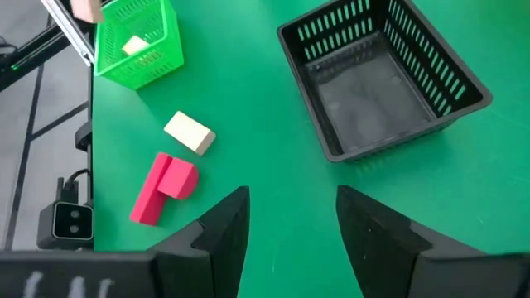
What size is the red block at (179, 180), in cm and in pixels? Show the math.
Actual span ≈ 3.9 cm
Edges: (171, 197), (188, 162)
Span in the image = √((188 − 171)² + (197 − 162)²) = 39 px
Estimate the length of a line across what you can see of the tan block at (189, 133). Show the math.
Actual span ≈ 3.0 cm
Edges: (182, 144), (197, 122)
Span in the image = √((197 − 182)² + (144 − 122)²) = 27 px
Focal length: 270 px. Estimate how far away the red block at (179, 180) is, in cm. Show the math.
Distance from the camera = focal length × actual span ÷ span in the image = 270 × 3.9 ÷ 39 = 27.0 cm
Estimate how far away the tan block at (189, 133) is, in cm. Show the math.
Distance from the camera = focal length × actual span ÷ span in the image = 270 × 3.0 ÷ 27 = 30.0 cm
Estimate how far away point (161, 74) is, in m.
0.378
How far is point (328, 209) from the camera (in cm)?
23.5
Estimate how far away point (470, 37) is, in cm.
24.6
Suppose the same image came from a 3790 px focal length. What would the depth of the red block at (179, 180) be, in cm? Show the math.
Distance from the camera = focal length × actual span ÷ span in the image = 3790 × 3.9 ÷ 39 = 379.0 cm
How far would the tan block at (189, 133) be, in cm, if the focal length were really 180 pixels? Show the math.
Distance from the camera = focal length × actual span ÷ span in the image = 180 × 3.0 ÷ 27 = 20.0 cm
